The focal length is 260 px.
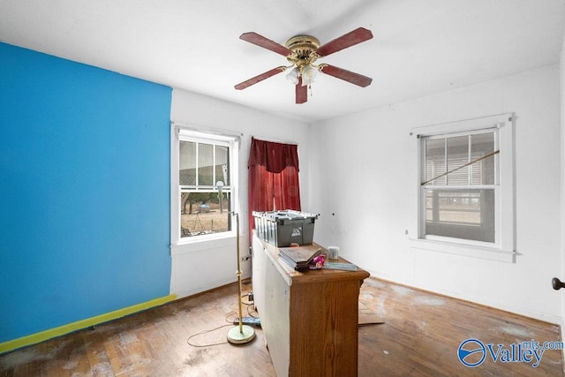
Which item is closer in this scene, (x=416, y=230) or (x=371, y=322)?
(x=371, y=322)

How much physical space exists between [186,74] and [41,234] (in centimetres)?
204

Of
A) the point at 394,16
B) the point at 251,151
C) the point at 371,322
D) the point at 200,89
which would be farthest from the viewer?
the point at 251,151

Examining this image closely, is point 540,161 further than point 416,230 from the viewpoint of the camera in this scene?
No

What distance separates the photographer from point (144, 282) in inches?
113

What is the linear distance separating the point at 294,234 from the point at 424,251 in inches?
86.9

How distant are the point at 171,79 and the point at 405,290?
3.92m

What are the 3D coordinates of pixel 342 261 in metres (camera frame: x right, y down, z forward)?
(0.42, 0.51, 1.79)

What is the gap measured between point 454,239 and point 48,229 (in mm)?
4390

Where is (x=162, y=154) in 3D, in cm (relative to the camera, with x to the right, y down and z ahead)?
(-142, -41, 303)

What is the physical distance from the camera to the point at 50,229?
2330mm

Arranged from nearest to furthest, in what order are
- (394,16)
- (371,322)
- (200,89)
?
(394,16) → (371,322) → (200,89)

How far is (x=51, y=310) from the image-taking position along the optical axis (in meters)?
2.33

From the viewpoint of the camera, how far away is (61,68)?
240 centimetres

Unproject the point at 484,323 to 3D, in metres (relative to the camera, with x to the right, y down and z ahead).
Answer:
(2.04, 1.37, 2.59)

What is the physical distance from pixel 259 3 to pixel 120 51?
142 centimetres

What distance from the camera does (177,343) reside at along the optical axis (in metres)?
2.27

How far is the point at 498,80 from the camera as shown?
9.42 ft

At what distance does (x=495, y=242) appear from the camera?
115 inches

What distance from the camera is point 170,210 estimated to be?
3.08 meters

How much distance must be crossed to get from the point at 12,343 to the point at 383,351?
10.3 feet

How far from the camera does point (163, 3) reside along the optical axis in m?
1.69

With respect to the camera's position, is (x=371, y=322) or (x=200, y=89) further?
(x=200, y=89)
